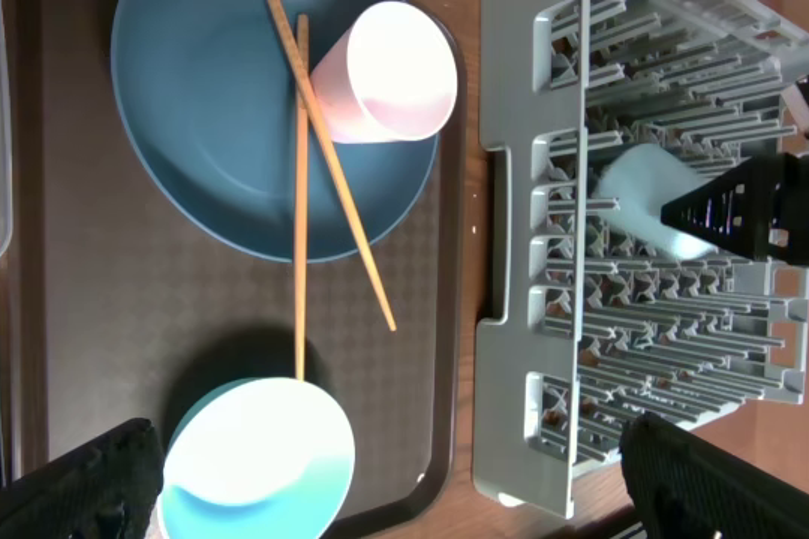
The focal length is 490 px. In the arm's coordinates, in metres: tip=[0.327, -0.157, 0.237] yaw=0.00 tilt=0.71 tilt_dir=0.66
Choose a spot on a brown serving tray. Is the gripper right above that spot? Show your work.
Brown serving tray: pixel (131, 312)
Where the gripper would land: (161, 308)
Error right in the image ≈ -0.016 m
Error up in the image ≈ -0.001 m
Image right, in the arm's axes = (cos(yaw), sin(yaw)) = (cos(0.00), sin(0.00)) = (1.000, 0.000)
Image up, in the arm's axes = (-sin(yaw), cos(yaw)) = (0.000, 1.000)
Move = error right * image right + error up * image up = -0.016 * (1.000, 0.000) + (-0.001) * (0.000, 1.000) = (-0.016, -0.001) m
Target = tip + move = (0.327, -0.157) + (-0.016, -0.001) = (0.311, -0.158) m
Length of the move = sqrt((-0.016)^2 + (-0.001)^2) = 0.016 m
Lined up (within 0.02 m)? 0.016 < 0.02, so yes
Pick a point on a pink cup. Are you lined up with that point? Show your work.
Pink cup: pixel (387, 74)
Where the gripper would land: (161, 308)
Error right in the image ≈ 0.112 m
Error up in the image ≈ 0.141 m
Image right, in the arm's axes = (cos(yaw), sin(yaw)) = (cos(0.00), sin(0.00)) = (1.000, 0.000)
Image up, in the arm's axes = (-sin(yaw), cos(yaw)) = (0.000, 1.000)
Move = error right * image right + error up * image up = 0.112 * (1.000, 0.000) + 0.141 * (0.000, 1.000) = (0.112, 0.141) m
Target = tip + move = (0.327, -0.157) + (0.112, 0.141) = (0.439, -0.016) m
Length of the move = sqrt(0.112^2 + 0.141^2) = 0.180 m
Lined up (within 0.02 m)? 0.180 >= 0.02, so no
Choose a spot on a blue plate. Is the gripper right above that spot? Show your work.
Blue plate: pixel (202, 83)
Where the gripper would land: (161, 308)
Error right in the image ≈ 0.023 m
Error up in the image ≈ 0.138 m
Image right, in the arm's axes = (cos(yaw), sin(yaw)) = (cos(0.00), sin(0.00)) = (1.000, 0.000)
Image up, in the arm's axes = (-sin(yaw), cos(yaw)) = (0.000, 1.000)
Move = error right * image right + error up * image up = 0.023 * (1.000, 0.000) + 0.138 * (0.000, 1.000) = (0.023, 0.138) m
Target = tip + move = (0.327, -0.157) + (0.023, 0.138) = (0.350, -0.019) m
Length of the move = sqrt(0.023^2 + 0.138^2) = 0.140 m
Lined up (within 0.02 m)? 0.140 >= 0.02, so no
